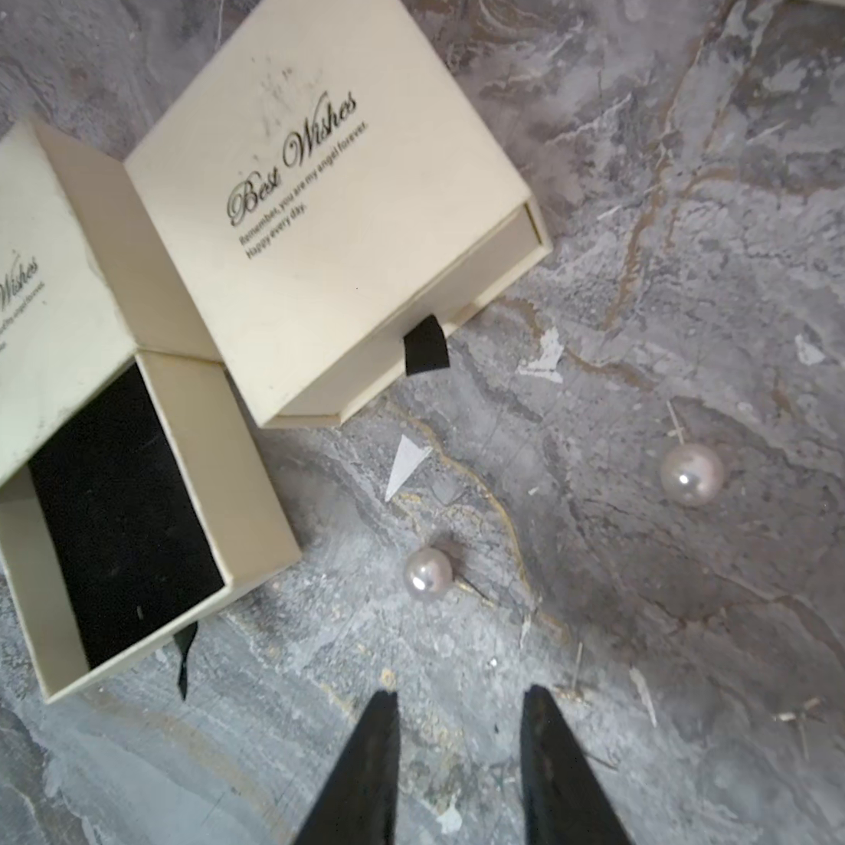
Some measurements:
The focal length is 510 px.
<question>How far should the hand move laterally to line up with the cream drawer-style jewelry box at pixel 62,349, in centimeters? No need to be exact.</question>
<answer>left by 11</answer>
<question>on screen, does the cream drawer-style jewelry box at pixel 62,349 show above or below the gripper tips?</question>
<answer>above</answer>
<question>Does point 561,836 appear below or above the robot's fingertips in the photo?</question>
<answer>below</answer>
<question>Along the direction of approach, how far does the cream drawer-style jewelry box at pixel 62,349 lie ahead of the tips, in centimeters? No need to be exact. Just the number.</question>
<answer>7</answer>
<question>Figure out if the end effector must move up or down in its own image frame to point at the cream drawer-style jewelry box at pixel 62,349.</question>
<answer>up</answer>
